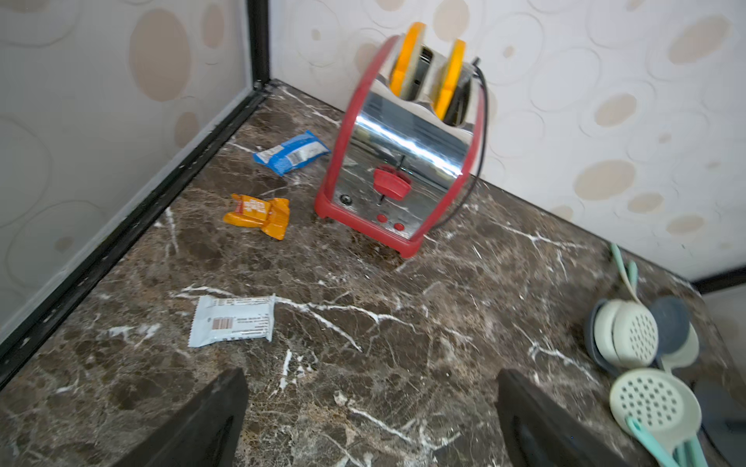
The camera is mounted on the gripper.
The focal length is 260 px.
Project the fingertip-to-pale wrapper located at (x=232, y=321) vector onto the approach axis: how long is it?
Options: 0.23 m | 0.16 m
0.16 m
Work out how far the gripper fingertips are from the orange wrapper located at (x=258, y=214).
Options: 0.17 m | 0.32 m
0.32 m
How far must the end effector move forward until its tips are level with the blue wrapper located at (x=292, y=152)?
Options: 0.27 m | 0.39 m
0.39 m
side-to-side offset of the pale wrapper located at (x=232, y=321) from fingertips
Options: left by 0.16 m | right by 0.16 m
left by 0.16 m
Which side of the fingers is the blue wrapper located at (x=292, y=152) on, and how far over?
Options: right by 0.13 m | left by 0.13 m
left by 0.13 m
